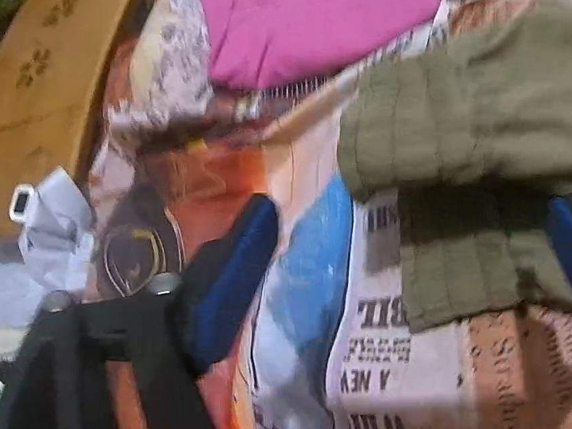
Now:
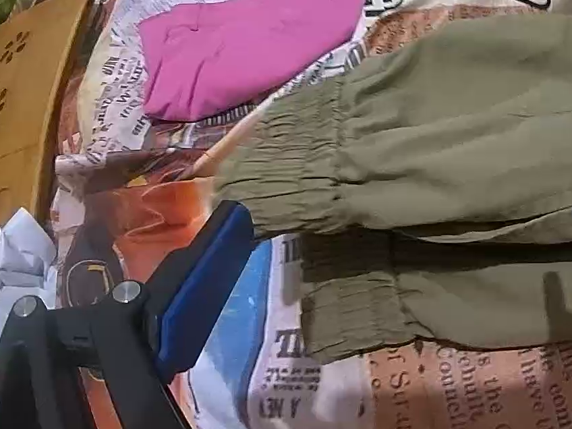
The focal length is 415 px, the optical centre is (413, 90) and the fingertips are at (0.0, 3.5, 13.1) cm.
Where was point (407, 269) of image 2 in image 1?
[518, 231]
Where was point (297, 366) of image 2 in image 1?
[384, 337]
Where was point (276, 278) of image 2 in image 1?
[359, 249]
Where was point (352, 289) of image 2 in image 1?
[458, 251]
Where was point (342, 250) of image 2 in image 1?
[446, 213]
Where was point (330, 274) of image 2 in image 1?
[433, 237]
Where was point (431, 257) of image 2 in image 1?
[541, 219]
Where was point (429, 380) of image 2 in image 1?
[532, 346]
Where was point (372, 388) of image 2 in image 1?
[471, 356]
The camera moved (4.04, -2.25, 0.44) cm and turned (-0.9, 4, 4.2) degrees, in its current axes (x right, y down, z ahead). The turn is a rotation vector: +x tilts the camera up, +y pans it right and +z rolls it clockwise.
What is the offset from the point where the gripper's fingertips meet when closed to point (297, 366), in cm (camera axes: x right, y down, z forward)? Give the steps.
Same point in image 1: (384, 337)
Lens distortion: too large to triangulate
Depth ≈ 16.6 cm
Right of the camera ≈ -5.8 cm
Down from the camera ≈ 13.7 cm
Offset = (right, down, depth) − fingertips = (-5.8, 13.7, 16.6) − (0.0, 3.5, 13.1) = (-5.8, 10.2, 3.5) cm
Between the fingers? no
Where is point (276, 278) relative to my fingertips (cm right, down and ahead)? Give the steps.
Same point in image 1: (359, 249)
Lens distortion: too large to triangulate
Depth ≈ 21.7 cm
Right of the camera ≈ -8.1 cm
Down from the camera ≈ 11.1 cm
Offset = (right, down, depth) − fingertips = (-8.1, 11.1, 21.7) − (0.0, 3.5, 13.1) = (-8.1, 7.6, 8.6) cm
Between the fingers? no
